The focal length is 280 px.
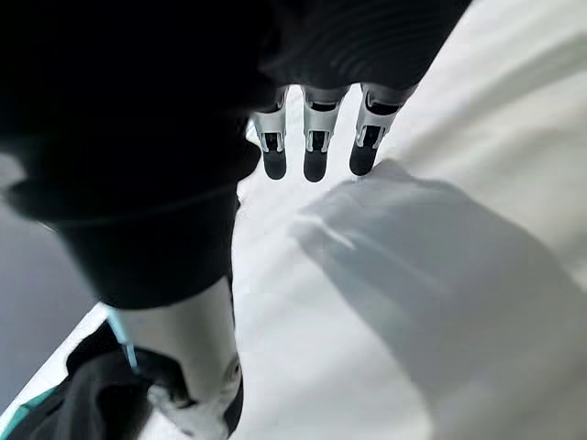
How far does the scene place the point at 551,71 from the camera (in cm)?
15.6

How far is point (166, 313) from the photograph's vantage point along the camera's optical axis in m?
0.063

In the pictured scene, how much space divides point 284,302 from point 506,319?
0.112 m

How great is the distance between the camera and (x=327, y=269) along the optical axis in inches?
6.82

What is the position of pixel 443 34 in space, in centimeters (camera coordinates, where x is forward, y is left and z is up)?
(6.8, -3.9, 4.9)

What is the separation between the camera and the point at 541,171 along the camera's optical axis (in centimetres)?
13.3

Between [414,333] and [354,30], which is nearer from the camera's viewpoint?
[354,30]

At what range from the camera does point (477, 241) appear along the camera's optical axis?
0.134 metres

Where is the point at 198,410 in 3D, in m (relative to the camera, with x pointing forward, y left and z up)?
(0.075, 0.024, -0.049)

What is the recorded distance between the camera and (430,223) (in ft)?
0.500

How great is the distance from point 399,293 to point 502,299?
0.042 m

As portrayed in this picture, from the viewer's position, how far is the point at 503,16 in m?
0.201

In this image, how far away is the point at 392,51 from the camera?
0.069 m

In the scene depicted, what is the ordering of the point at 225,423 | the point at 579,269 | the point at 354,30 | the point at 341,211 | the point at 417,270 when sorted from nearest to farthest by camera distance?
the point at 354,30, the point at 225,423, the point at 579,269, the point at 417,270, the point at 341,211

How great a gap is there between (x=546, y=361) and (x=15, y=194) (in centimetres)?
16.1

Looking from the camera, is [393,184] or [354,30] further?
[393,184]

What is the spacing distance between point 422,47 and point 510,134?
0.395ft

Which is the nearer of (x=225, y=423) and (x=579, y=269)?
(x=225, y=423)

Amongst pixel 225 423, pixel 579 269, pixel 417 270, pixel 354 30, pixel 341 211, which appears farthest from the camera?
pixel 341 211

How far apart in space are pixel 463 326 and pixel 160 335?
12.2cm

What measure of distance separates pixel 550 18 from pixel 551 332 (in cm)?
20.7

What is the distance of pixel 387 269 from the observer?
0.504ft

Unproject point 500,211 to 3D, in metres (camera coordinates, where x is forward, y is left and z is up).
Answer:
(0.135, -0.104, 0.009)
